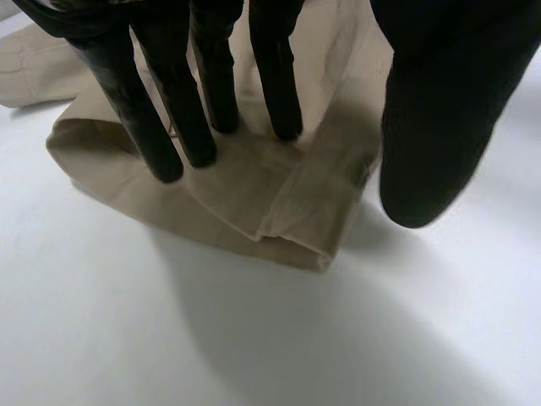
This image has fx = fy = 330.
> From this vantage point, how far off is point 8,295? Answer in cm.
I'd estimate 16.0 cm.
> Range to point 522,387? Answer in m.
I'd say 0.104 m.
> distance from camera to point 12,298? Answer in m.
0.159 m.
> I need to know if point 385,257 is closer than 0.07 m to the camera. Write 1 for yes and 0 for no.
0
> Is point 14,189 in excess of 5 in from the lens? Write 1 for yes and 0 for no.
1
